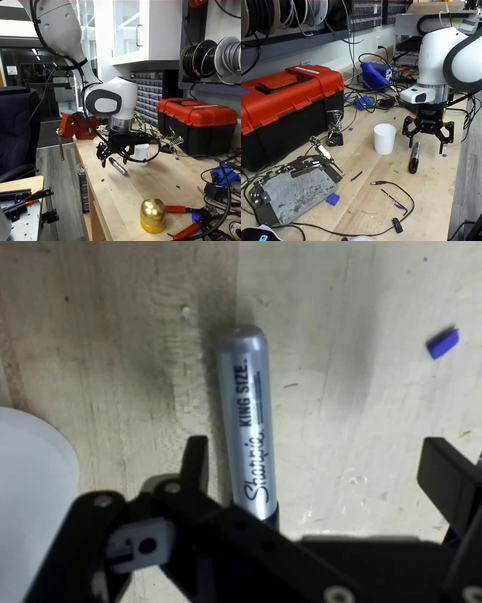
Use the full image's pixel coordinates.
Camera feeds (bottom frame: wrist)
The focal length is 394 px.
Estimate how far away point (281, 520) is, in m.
0.220
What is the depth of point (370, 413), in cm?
19.0
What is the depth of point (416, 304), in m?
0.166
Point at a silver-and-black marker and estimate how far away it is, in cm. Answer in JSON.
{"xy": [247, 424], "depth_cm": 16.2}
